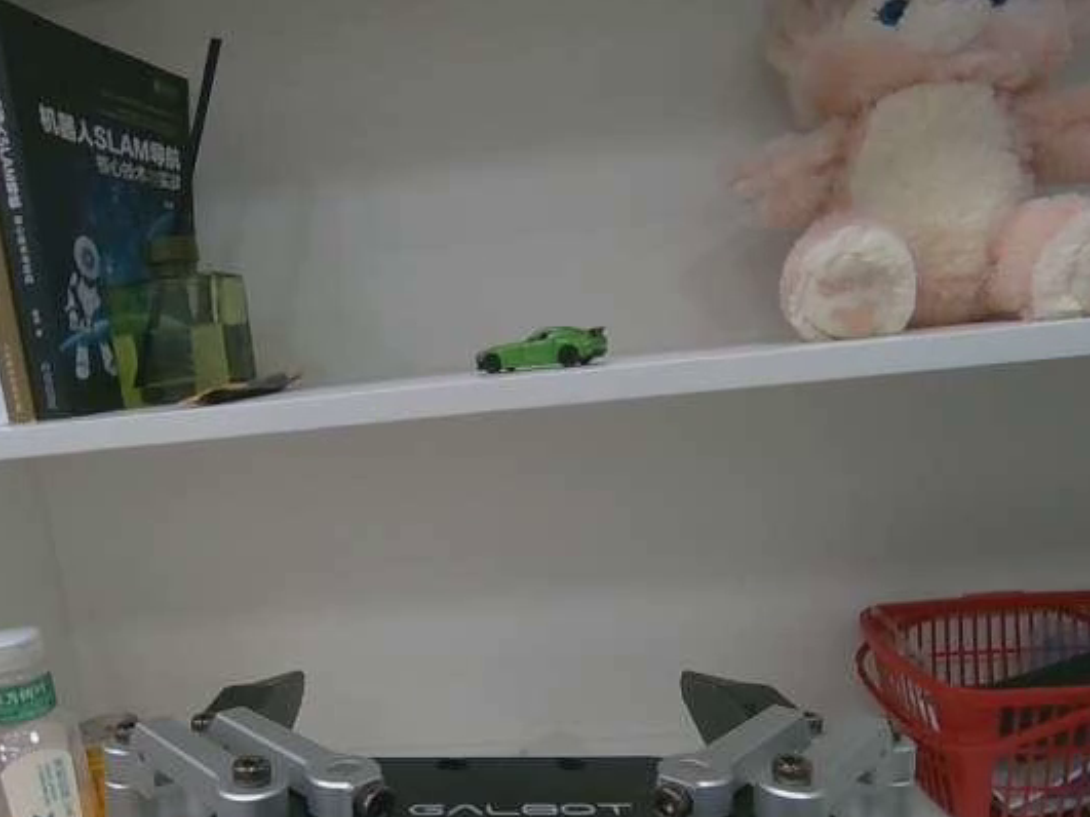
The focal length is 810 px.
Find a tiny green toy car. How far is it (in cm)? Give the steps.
Pixel: (540, 352)
Opposite edges: (478, 354), (609, 343)
Span in the image = √((609 - 478)² + (354 - 343)²) = 131 px
Physical span ≈ 8.1 cm
Distance = focal length · physical span / span in the image = 810 · 8.1 / 131 = 50.1 cm
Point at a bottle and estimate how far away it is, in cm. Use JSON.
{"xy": [40, 801], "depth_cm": 54.5}
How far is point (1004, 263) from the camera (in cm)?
46.9
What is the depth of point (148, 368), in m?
0.59
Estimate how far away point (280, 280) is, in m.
0.69
